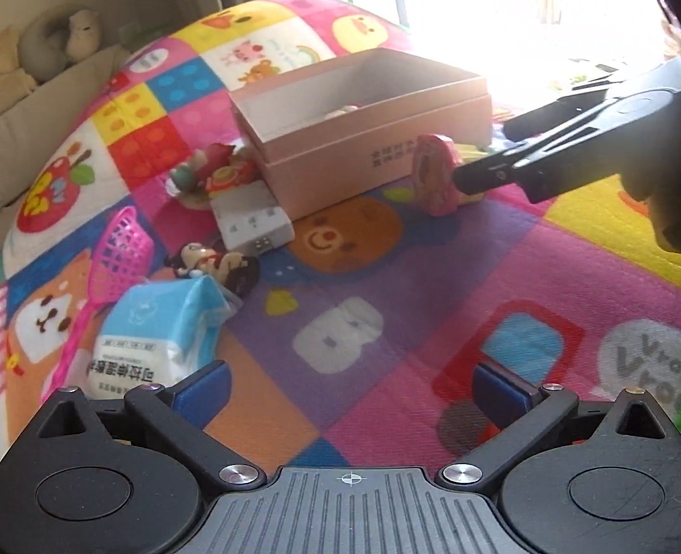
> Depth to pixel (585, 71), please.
About 135.9 cm.
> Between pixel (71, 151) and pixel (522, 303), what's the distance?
About 55.6 cm.
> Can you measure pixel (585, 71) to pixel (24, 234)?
About 210.3 cm.
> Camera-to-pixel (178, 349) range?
About 16.5 cm.
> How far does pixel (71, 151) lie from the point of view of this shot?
About 41.1 cm.
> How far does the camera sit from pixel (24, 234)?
About 35.3 cm.
